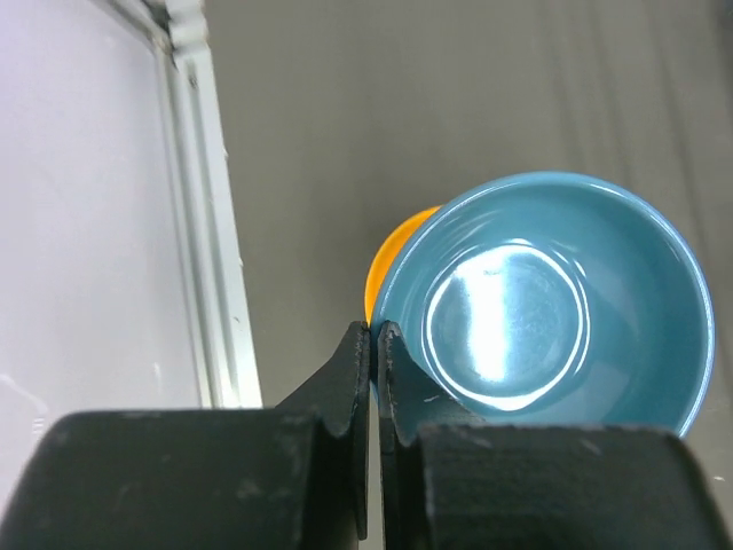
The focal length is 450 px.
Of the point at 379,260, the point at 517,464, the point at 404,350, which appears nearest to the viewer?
the point at 517,464

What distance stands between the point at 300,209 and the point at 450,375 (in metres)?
0.220

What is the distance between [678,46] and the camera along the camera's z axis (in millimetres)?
311

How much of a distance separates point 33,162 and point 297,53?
209 millimetres

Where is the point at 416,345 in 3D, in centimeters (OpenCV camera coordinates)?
(1.7, 2.8, 17.8)

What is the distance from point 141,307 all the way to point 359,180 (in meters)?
0.208

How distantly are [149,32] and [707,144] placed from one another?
1.565ft

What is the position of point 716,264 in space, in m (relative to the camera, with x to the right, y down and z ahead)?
(0.234, -0.008, 0.301)

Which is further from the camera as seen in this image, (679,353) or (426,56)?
(426,56)

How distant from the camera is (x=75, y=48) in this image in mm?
342

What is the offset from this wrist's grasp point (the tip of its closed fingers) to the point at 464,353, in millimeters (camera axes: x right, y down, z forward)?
(37, 13, 34)

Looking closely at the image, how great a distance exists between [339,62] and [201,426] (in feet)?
1.227

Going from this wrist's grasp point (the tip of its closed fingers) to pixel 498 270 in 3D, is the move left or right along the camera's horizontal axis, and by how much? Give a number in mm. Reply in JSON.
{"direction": "right", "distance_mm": 50}

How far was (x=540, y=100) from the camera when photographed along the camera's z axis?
12.90 inches

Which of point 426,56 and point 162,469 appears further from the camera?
point 426,56

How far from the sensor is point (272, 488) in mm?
31

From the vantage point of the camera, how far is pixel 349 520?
66 millimetres

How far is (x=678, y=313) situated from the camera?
0.157m

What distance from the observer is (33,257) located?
0.281m

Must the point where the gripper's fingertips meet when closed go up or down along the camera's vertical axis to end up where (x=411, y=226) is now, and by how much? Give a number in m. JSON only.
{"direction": "up", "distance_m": 0.048}

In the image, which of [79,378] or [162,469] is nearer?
[162,469]

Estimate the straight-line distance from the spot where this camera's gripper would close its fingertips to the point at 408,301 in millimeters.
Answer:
26

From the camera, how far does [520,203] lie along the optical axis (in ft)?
0.529

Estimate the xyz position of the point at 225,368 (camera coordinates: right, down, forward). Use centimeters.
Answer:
(-13.0, 8.1, 39.2)

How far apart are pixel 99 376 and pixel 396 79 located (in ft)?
1.028

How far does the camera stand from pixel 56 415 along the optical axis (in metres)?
0.282

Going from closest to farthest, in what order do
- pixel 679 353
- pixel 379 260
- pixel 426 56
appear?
pixel 679 353
pixel 379 260
pixel 426 56
